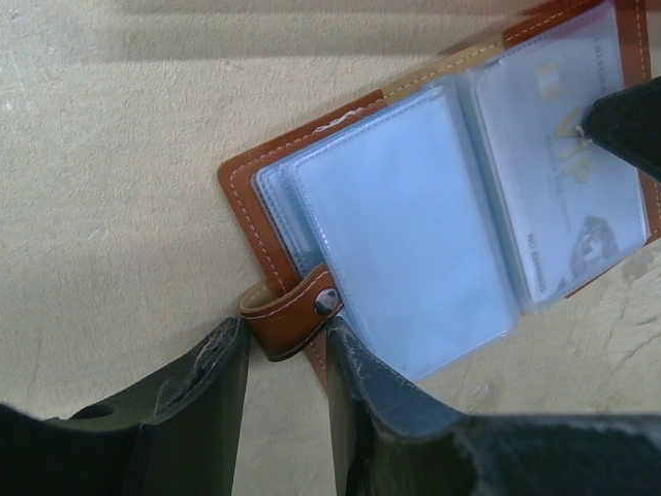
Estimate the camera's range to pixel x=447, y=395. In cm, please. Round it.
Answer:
about 19 cm
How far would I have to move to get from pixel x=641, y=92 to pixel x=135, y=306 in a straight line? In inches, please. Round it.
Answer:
about 7 in
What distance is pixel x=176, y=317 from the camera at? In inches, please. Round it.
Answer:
about 6 in
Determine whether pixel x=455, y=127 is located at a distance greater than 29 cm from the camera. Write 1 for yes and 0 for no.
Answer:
0
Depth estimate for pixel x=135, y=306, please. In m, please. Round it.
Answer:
about 0.14 m
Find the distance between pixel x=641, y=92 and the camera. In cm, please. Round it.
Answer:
about 14 cm
